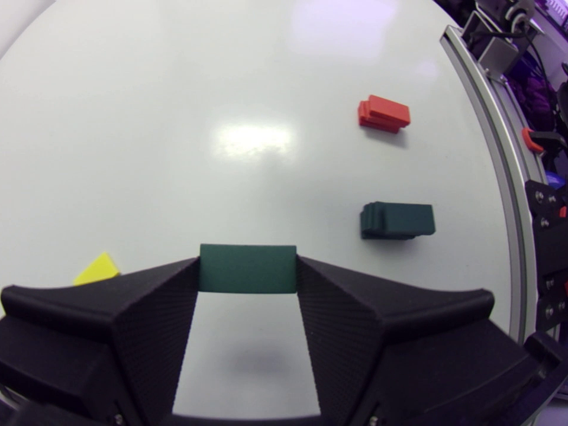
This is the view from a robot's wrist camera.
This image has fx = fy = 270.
Locate a green brick and estimate the distance from the camera (metres). If it isn't there, say 'missing'.
(248,269), 0.147 meters
Distance from the point at (362,132) to the point at (476,220)?
Looks like 0.149 meters.
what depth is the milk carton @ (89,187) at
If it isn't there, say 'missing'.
missing
What's the distance from my viewpoint to the point at (335,120)?
Estimated at 0.238 meters.
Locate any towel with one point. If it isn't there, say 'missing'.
missing
